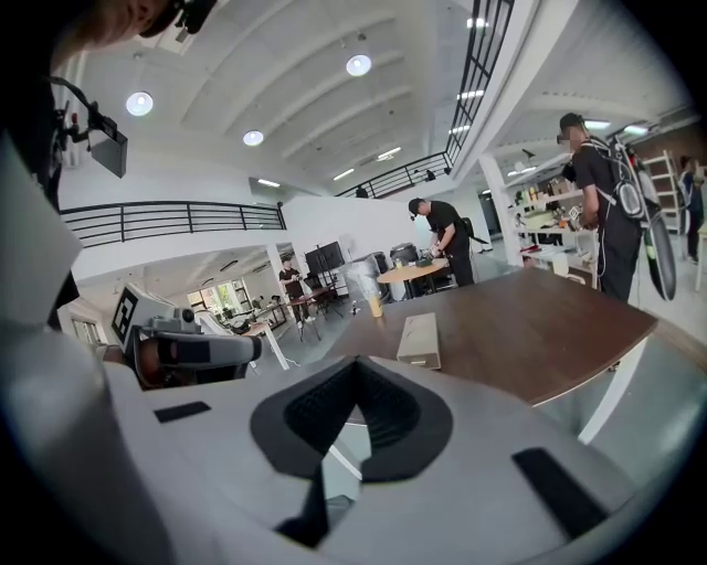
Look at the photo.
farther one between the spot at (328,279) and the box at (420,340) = spot at (328,279)
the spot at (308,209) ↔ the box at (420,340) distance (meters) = 5.03
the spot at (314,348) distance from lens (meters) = 2.42
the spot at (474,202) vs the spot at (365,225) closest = spot at (365,225)
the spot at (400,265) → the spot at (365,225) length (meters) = 2.15
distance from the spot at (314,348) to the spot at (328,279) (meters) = 2.59
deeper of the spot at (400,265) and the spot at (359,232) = spot at (359,232)
